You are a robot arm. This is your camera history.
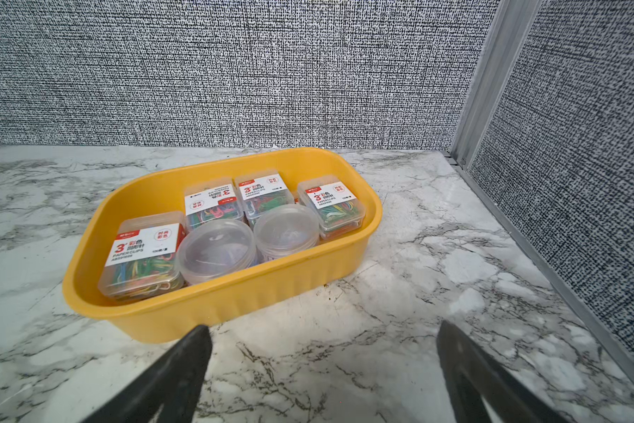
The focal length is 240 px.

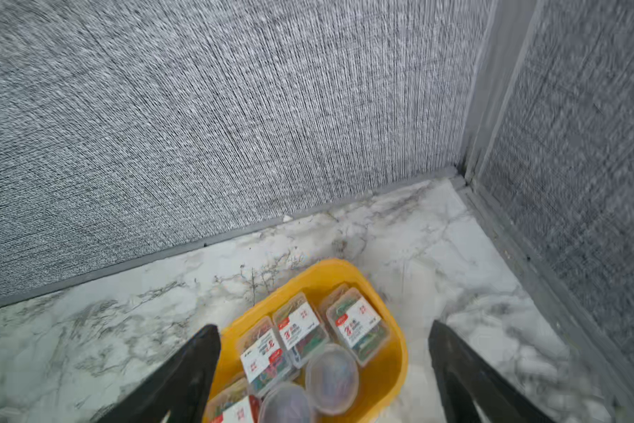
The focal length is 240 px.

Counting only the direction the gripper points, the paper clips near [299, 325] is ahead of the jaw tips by 145 millimetres.
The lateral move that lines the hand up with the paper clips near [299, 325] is 35 millimetres left.
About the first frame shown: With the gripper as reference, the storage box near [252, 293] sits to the left.
